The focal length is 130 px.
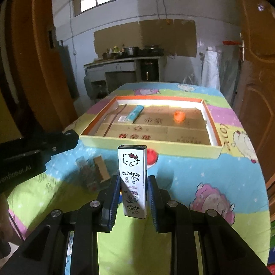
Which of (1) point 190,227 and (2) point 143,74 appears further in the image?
(2) point 143,74

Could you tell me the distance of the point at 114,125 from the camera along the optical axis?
34.4cm

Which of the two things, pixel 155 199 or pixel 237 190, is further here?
pixel 237 190

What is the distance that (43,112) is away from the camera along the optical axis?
301 millimetres

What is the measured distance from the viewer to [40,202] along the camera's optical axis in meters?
0.17

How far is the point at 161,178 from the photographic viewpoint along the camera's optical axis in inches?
8.16

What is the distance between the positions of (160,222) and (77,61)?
121.89 inches

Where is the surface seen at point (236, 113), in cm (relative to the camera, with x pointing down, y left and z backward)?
(-22.7, -87.3, -90.4)

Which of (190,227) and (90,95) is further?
(90,95)

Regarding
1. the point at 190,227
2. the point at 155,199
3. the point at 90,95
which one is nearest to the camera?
the point at 190,227

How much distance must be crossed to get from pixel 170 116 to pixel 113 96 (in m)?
0.31

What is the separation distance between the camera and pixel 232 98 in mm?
1001

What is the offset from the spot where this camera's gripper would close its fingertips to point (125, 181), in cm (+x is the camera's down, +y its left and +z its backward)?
(-0.4, 0.9, 1.4)

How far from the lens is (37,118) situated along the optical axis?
0.949 ft

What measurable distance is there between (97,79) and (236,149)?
2.10 meters

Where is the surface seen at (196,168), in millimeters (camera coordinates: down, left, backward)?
(55, -106, -212)

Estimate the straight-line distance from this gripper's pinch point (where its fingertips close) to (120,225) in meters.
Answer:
0.08

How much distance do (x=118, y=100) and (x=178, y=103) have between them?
0.665 ft

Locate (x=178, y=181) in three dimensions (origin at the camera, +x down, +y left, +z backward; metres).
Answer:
(0.071, -0.067, -0.198)

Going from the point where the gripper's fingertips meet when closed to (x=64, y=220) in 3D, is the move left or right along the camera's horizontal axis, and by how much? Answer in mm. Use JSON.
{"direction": "left", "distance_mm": 41}

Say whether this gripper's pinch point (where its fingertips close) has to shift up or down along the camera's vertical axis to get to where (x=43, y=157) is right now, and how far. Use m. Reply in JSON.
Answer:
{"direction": "up", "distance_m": 0.029}

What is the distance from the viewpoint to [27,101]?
0.26 m

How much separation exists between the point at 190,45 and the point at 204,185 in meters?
2.18

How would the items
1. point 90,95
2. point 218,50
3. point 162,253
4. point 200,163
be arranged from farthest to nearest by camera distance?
point 90,95 > point 218,50 > point 200,163 > point 162,253

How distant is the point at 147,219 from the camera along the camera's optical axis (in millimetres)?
155

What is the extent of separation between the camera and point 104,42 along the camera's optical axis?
1897mm

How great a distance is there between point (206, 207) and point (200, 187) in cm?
3.6
